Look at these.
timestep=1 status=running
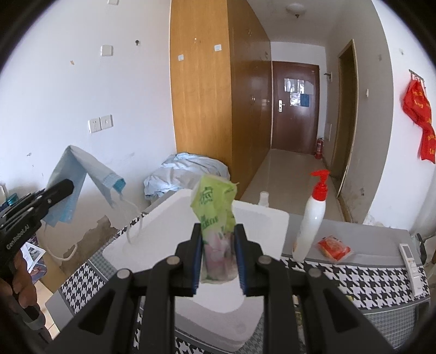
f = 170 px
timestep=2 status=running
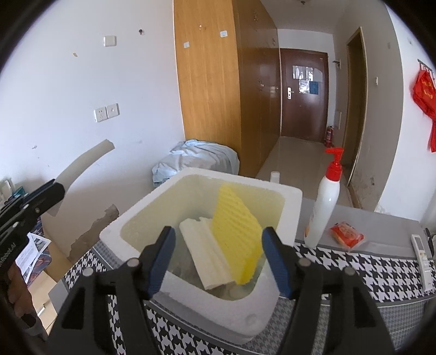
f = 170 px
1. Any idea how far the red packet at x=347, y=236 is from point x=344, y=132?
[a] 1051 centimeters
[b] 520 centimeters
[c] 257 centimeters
c
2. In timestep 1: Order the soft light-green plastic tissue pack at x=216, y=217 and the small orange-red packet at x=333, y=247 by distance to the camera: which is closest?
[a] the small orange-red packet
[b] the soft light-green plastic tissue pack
b
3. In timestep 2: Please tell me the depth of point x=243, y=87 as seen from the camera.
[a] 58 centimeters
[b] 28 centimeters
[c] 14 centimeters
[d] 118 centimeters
d
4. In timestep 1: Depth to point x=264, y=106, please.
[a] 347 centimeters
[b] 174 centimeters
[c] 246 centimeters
c
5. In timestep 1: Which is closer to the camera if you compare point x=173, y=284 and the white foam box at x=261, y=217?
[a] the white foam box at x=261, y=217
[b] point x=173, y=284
b
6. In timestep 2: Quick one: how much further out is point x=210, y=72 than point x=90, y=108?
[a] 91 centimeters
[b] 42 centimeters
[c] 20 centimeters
b
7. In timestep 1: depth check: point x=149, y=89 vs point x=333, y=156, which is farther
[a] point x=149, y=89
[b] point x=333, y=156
b
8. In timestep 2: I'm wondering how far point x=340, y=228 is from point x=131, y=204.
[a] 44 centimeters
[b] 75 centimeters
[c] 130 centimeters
c
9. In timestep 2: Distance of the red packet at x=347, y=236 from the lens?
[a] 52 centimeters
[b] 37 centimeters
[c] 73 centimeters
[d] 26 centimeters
d
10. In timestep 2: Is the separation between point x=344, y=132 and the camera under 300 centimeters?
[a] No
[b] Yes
b
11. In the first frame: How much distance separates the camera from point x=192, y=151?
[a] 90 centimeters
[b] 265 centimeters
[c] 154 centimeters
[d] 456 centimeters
c
